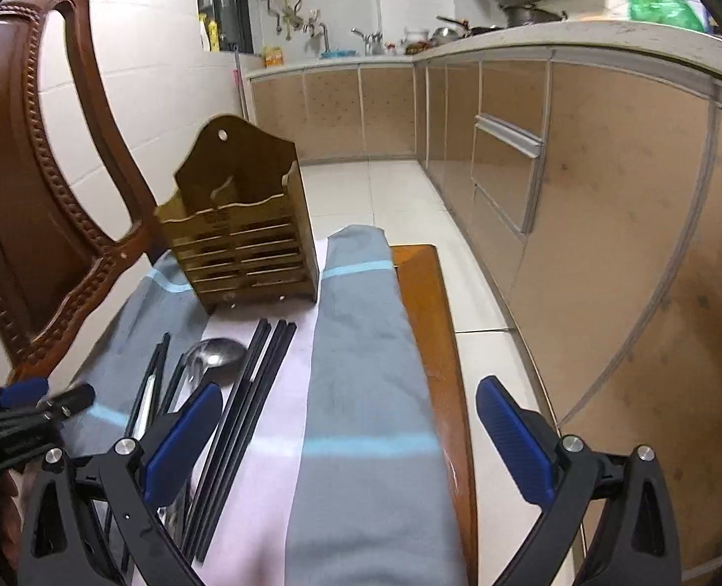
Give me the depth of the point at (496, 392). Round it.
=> 9 cm
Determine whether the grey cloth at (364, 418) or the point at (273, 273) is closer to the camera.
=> the grey cloth at (364, 418)
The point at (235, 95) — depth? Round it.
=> 147 cm
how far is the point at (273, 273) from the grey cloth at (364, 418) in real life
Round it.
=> 17 cm
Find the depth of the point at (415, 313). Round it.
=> 31 cm
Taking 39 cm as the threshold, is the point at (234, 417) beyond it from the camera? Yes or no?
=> no
